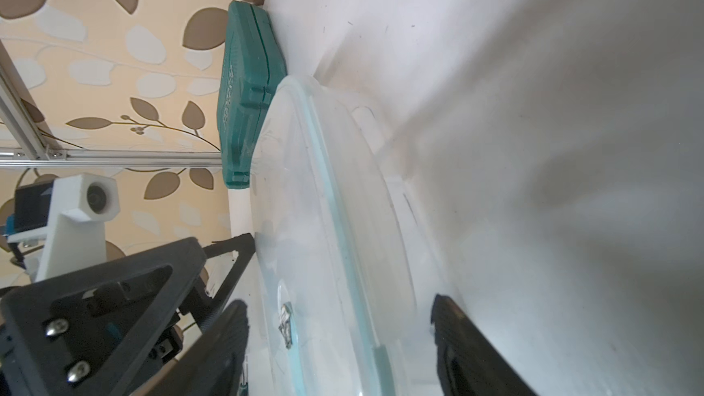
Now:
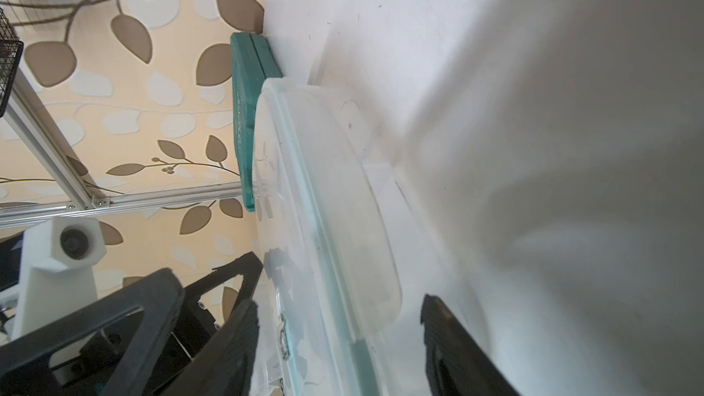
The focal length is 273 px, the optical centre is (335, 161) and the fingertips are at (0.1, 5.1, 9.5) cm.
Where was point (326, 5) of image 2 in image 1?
[342, 1]
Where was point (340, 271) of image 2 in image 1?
[368, 284]
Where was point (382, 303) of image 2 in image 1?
[399, 311]
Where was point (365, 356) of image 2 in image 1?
[385, 361]
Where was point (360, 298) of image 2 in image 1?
[381, 306]
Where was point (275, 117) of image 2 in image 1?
[302, 119]
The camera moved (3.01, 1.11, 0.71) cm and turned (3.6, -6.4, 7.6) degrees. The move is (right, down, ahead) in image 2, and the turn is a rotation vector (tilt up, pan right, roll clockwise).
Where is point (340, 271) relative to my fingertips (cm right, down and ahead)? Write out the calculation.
Match in image 1: (368, 284)
Lens distortion: small
With the camera's turn undone = (368, 284) rotated by (-3.6, 6.4, -7.6) degrees = (419, 301)
Parallax in x = 419 - 340 = 79 px
Pixels from centre = 419 - 335 = 84 px
Depth = (focal length * move right - pixels from centre * move ahead) / parallax = (273 * 3.01 - 84 * 0.71) / 79 = (821.73 - 59.64) / 79 = 762.09 / 79 = 9.6 cm
Right of the camera: about 0.2 cm
Down from the camera: about 3.7 cm
From the fingertips = (right, down, depth) - fingertips = (0.2, 3.7, 9.6) - (0.1, 5.1, 9.5) = (0.1, -1.4, 0.1) cm
If I closed now, would that point be between the fingertips? maybe
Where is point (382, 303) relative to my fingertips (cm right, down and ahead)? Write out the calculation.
Match in image 1: (399, 311)
Lens distortion: small
With the camera's turn undone = (399, 311) rotated by (-3.6, 6.4, -7.6) degrees = (458, 328)
Parallax in x = 458 - 382 = 76 px
Pixels from centre = 458 - 335 = 123 px
Depth = (focal length * move right - pixels from centre * move ahead) / parallax = (273 * 3.01 - 123 * 0.71) / 76 = (821.73 - 87.33) / 76 = 734.4 / 76 = 9.7 cm
Right of the camera: about 1.6 cm
Down from the camera: about 4.7 cm
From the fingertips = (right, down, depth) - fingertips = (1.6, 4.7, 9.7) - (0.1, 5.1, 9.5) = (1.5, -0.4, 0.2) cm
If I closed now, would that point be between the fingertips? yes
